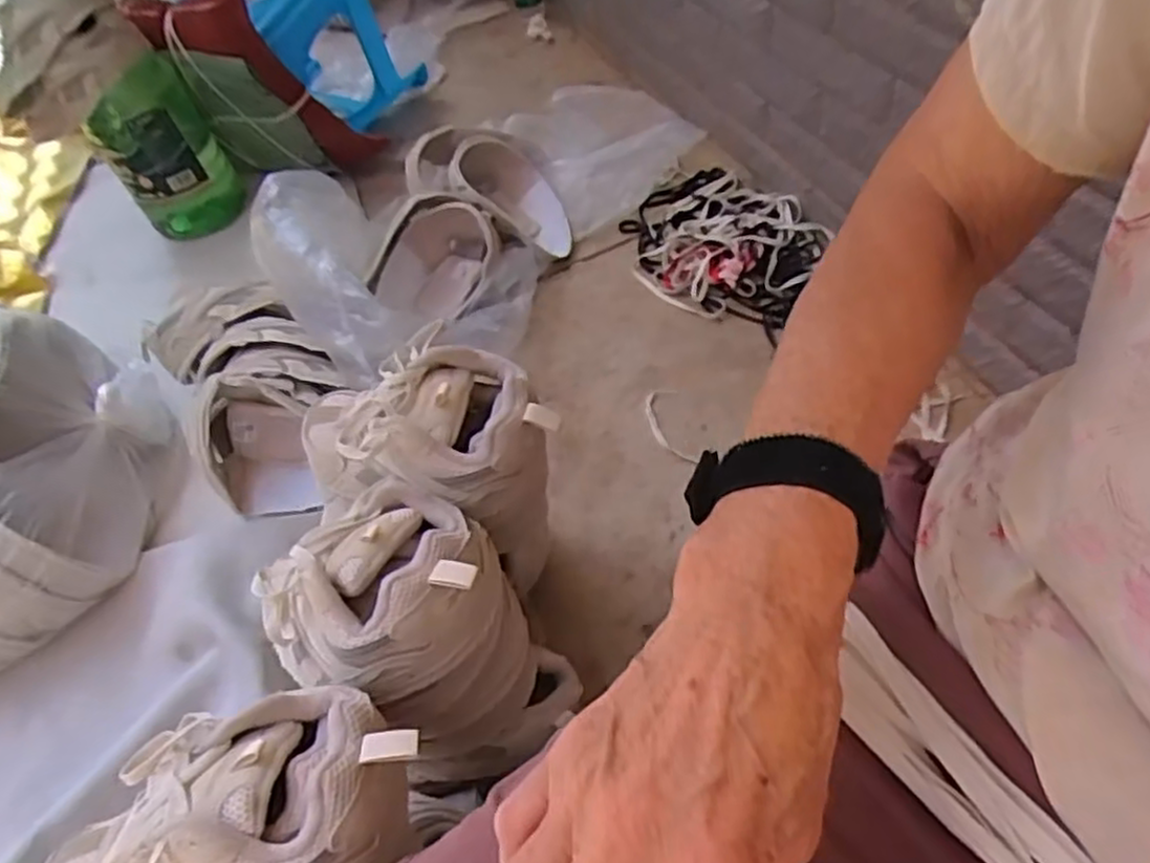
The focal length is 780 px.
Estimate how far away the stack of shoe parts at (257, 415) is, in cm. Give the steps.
Endpoints: (209, 289), (312, 511)
Physical size ~ 30.6 cm
Apparent size = sqrt((312 - 209)**2 + (511 - 289)**2) = 245 px
Depth = focal length * physical size / apparent size = 780 * 30.6 / 245 = 97.4 cm
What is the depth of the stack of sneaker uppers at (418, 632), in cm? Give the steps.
Endpoints: (326, 520), (507, 773)
Physical size ~ 23.3 cm
Apparent size = sqrt((507 - 326)**2 + (773 - 520)**2) = 311 px
Depth = focal length * physical size / apparent size = 780 * 23.3 / 311 = 58.4 cm
